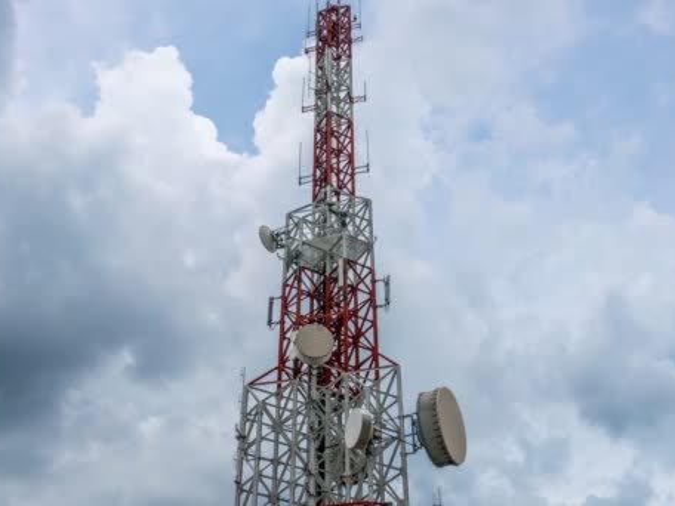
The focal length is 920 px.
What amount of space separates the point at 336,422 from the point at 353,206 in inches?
477

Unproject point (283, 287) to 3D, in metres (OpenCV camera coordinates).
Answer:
(-2.77, 1.78, 46.94)

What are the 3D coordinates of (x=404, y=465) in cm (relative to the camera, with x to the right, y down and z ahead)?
(298, 941, 4053)

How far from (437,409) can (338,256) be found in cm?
1069

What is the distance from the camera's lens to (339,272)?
4588cm

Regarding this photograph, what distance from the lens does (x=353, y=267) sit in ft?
153

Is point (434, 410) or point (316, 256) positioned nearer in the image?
point (434, 410)

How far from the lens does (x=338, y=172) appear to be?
50406mm

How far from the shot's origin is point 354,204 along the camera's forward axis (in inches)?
1918

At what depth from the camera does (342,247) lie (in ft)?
152

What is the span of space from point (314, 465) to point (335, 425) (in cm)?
211

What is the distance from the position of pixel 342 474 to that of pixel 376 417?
294cm

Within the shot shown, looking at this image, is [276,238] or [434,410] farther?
[276,238]

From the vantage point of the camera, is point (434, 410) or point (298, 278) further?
point (298, 278)

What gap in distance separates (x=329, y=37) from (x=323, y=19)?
1.67 meters

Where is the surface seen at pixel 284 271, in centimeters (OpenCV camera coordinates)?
(-273, 96, 4750)

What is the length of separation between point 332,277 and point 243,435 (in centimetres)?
926

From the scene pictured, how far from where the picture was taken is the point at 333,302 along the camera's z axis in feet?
151

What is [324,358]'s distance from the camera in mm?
42187

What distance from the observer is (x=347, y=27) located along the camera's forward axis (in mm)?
55438

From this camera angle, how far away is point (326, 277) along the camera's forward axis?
4662 cm
